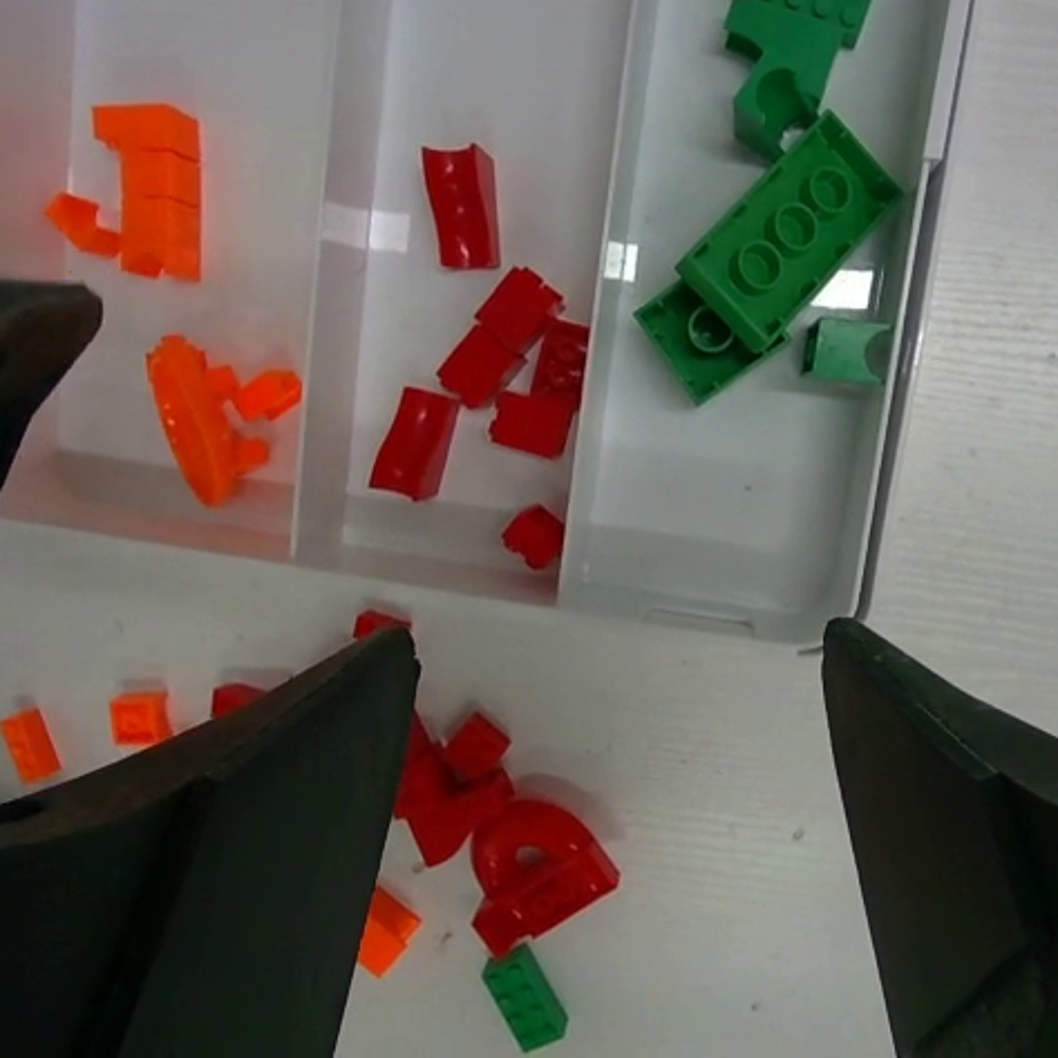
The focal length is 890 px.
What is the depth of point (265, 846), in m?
0.09
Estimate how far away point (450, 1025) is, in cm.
31.0
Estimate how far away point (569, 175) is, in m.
0.26
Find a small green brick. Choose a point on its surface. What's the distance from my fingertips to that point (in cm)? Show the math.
Where the fingertips would meet: at (617, 642), depth ≈ 14.9 cm
Small green brick: at (522, 992), depth ≈ 29.5 cm
Ahead = object depth - fingertip depth = 29.5 - 14.9 = 14.6 cm
Right of the fingertips ≈ -3.7 cm
Down from the fingertips ≈ 13.7 cm
Straight-line distance = √(ahead² + right² + down²) = √(14.6² + (-3.7)² + 13.7²) = 20.4 cm
